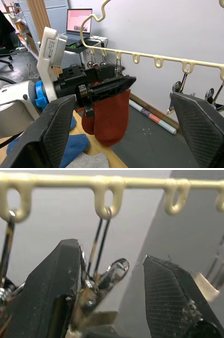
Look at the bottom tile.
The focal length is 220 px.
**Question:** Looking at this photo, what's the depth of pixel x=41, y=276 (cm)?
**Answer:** 7.2 centimetres

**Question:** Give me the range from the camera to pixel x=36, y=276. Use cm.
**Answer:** 7.3 centimetres

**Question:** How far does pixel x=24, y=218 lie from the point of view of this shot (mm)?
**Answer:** 110 millimetres

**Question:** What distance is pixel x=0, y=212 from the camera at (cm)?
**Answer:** 10.0 centimetres

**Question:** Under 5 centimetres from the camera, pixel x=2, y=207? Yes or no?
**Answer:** no

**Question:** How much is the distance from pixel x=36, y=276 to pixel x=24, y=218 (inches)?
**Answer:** 1.9 inches

